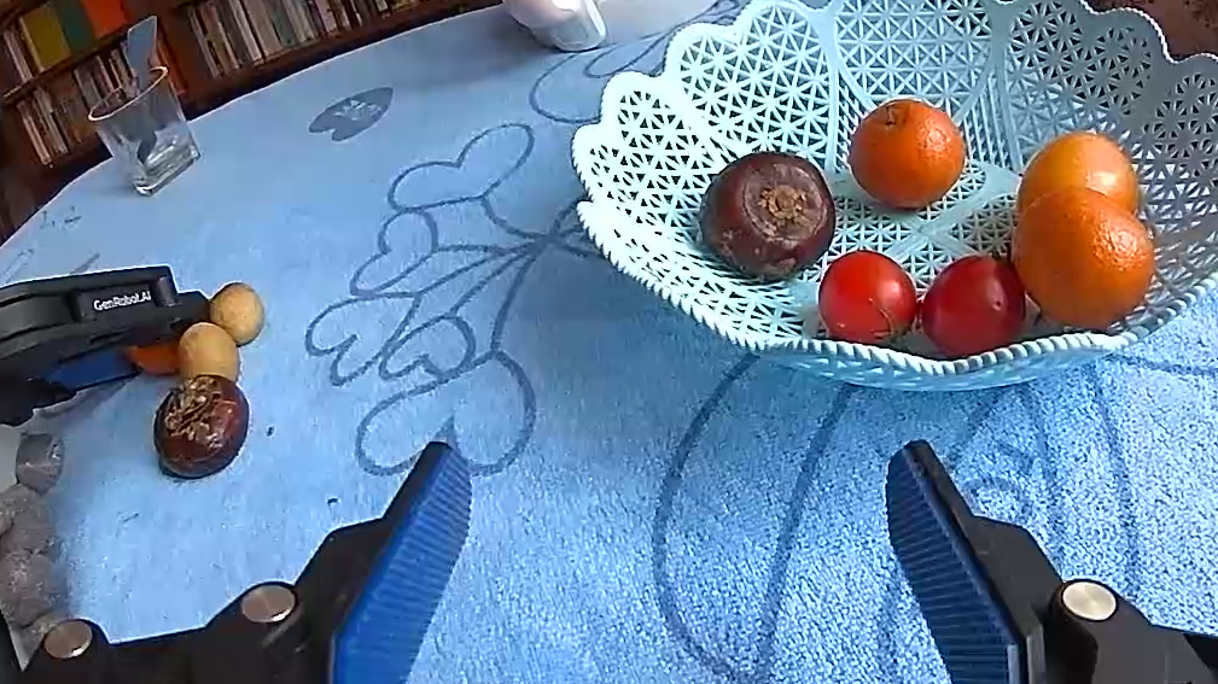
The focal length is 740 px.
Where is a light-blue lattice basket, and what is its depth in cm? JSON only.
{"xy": [921, 54], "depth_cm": 28.9}
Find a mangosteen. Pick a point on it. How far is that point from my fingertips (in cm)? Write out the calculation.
Where the fingertips would meet: at (678, 470), depth ≈ 12.9 cm
Mangosteen: at (765, 212), depth ≈ 22.6 cm
Ahead = object depth - fingertip depth = 22.6 - 12.9 = 9.7 cm
Right of the fingertips ≈ 2.8 cm
Down from the fingertips ≈ -5.3 cm
Distance = √(ahead² + right² + down²) = √(9.7² + 2.8² + (-5.3)²) = 11.4 cm
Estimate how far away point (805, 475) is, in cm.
17.8
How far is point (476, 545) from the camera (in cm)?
17.9
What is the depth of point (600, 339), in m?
0.234
